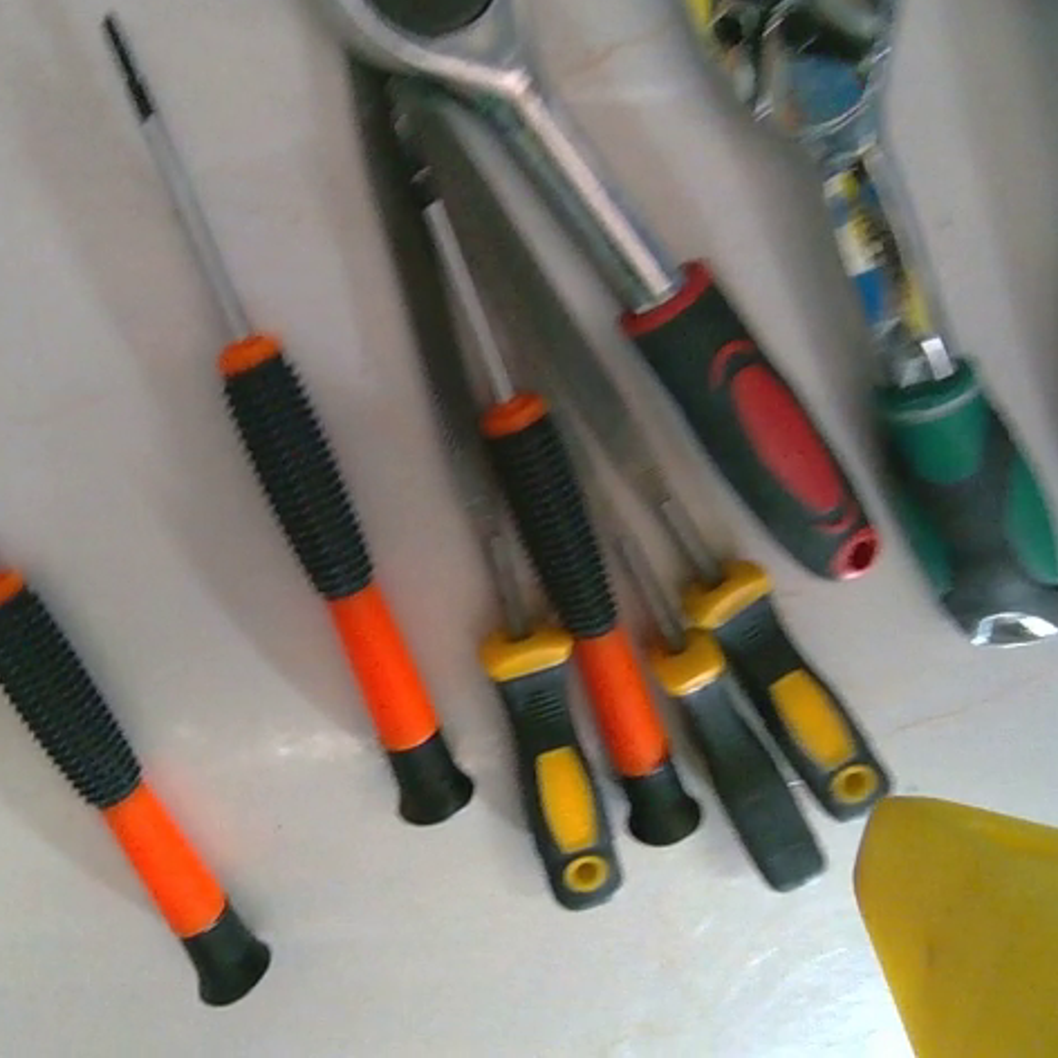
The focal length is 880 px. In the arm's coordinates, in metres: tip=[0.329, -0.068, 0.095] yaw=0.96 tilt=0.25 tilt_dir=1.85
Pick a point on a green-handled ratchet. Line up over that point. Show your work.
Green-handled ratchet: at (949, 498)
Spot straight below the gripper: (354, 627)
Gap right in the picture ≈ 0.107 m
Gap up in the picture ≈ 0.020 m
Picture right, in the arm's axes = (cos(yaw), sin(yaw)) = (cos(0.96), sin(0.96)) = (0.574, 0.819)
Picture up, in the arm's axes = (-sin(yaw), cos(yaw)) = (-0.819, 0.574)
Move = gap right × picture right + gap up × picture up = 0.107 × (0.574, 0.819) + 0.020 × (-0.819, 0.574) = (0.045, 0.099) m
New position = tip + move = (0.329, -0.068) + (0.045, 0.099) = (0.374, 0.031) m
Length of the move = √(0.045² + 0.099²) = 0.109 m
Lined up to begin with (within 0.02 m)? 0.109 ≥ 0.02, so no
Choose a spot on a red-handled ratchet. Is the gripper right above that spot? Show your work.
Red-handled ratchet: at (758, 431)
Spot straight below the gripper: (354, 627)
Gap right in the picture ≈ 0.068 m
Gap up in the picture ≈ 0.033 m
Picture right, in the arm's axes = (cos(yaw), sin(yaw)) = (cos(0.96), sin(0.96)) = (0.574, 0.819)
Picture up, in the arm's axes = (-sin(yaw), cos(yaw)) = (-0.819, 0.574)
Move = gap right × picture right + gap up × picture up = 0.068 × (0.574, 0.819) + 0.033 × (-0.819, 0.574) = (0.012, 0.075) m
New position = tip + move = (0.329, -0.068) + (0.012, 0.075) = (0.341, 0.007) m
Length of the move = √(0.012² + 0.075²) = 0.076 m
Lined up (within 0.02 m)? 0.076 ≥ 0.02, so no
